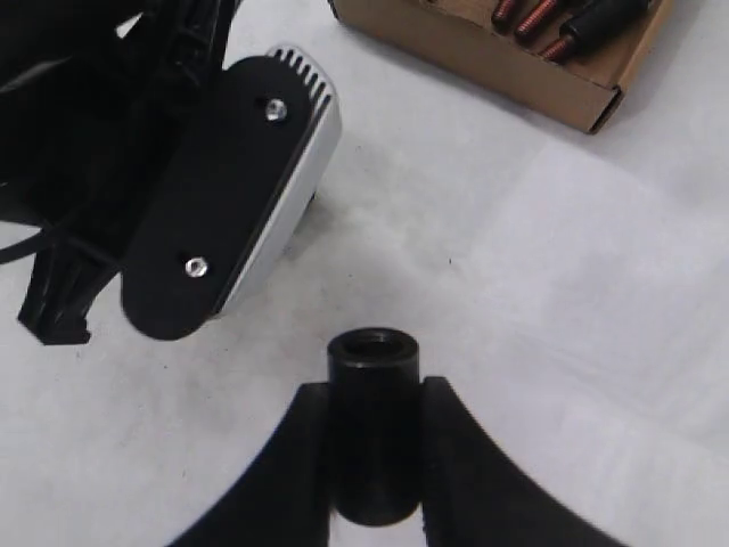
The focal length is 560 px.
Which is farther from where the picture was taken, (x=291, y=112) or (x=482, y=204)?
(x=482, y=204)

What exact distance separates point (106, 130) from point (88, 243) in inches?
1.17

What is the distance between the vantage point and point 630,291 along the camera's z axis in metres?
0.265

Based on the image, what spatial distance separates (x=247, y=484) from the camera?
0.080m

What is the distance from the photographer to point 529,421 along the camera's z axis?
0.859ft

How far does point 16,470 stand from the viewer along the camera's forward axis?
288 millimetres

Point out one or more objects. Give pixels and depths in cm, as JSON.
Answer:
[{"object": "sleeve", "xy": [375, 446], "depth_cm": 10.3}]

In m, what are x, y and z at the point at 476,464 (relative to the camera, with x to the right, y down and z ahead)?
(0.015, 0.031, 0.082)

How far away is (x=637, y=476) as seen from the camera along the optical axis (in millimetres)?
253

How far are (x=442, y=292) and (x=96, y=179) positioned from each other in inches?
6.78

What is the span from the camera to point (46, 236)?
14.5 centimetres

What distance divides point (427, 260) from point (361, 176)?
0.182 feet

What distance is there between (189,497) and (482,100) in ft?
0.805

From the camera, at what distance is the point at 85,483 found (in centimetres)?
28.3

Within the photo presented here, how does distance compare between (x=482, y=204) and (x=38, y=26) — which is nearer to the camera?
(x=38, y=26)

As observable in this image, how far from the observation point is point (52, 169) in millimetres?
144

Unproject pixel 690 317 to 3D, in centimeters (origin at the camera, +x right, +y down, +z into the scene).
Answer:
(14.7, 3.1, 26.0)

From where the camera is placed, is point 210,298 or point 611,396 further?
point 611,396
